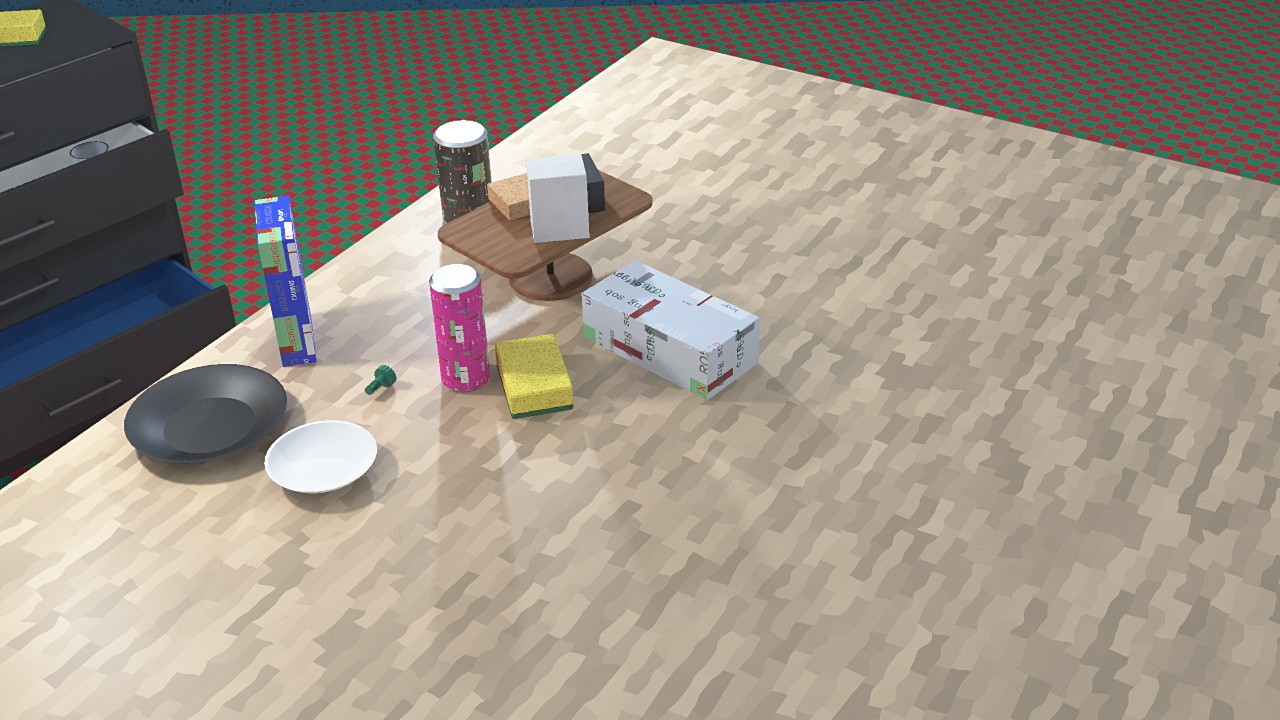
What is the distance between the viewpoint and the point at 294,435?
4.938 feet

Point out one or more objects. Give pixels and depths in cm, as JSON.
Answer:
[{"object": "box", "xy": [285, 280], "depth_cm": 156.6}, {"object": "bolt", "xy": [381, 379], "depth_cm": 158.0}]

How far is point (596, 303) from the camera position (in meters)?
1.62

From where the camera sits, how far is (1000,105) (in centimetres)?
392.8

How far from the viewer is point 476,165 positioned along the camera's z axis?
71.14 inches

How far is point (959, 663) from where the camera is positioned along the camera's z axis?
1.26m

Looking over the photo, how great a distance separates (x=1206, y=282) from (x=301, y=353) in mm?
1043

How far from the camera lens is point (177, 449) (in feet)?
4.96

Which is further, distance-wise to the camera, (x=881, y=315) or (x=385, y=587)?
(x=881, y=315)

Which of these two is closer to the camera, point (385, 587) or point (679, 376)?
point (385, 587)

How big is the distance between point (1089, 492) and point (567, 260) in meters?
0.68

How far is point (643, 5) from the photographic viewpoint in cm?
451.8

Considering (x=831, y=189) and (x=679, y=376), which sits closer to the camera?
(x=679, y=376)

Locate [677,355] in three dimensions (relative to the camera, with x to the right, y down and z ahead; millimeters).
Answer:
(40, -5, 1563)

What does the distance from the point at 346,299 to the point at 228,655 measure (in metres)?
0.56

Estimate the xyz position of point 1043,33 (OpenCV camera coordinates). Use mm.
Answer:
(1173, -949, 4293)

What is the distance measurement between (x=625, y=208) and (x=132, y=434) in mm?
599

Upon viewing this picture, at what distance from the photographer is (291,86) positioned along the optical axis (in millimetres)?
4110
